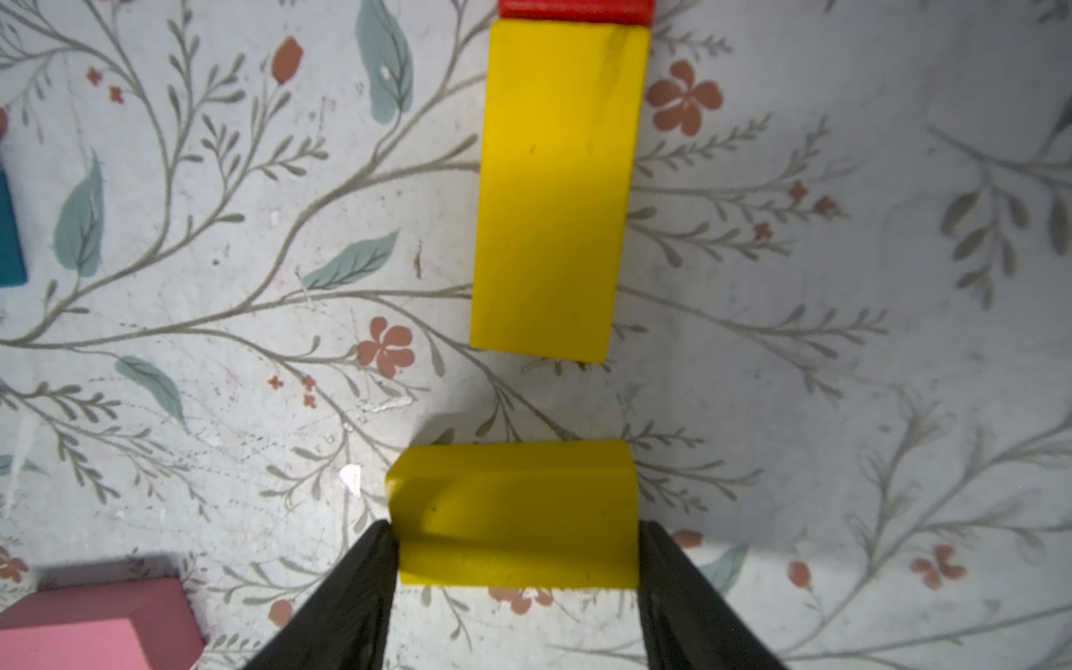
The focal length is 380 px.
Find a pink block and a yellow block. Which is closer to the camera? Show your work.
Pink block: pixel (117, 626), depth ~ 11.2 cm
Yellow block: pixel (567, 71), depth ~ 7.1 cm
Comparison: 7.1 < 11.2
Closer to the camera: yellow block
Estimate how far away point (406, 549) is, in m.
0.092
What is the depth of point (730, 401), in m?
0.095
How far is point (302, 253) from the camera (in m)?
0.099
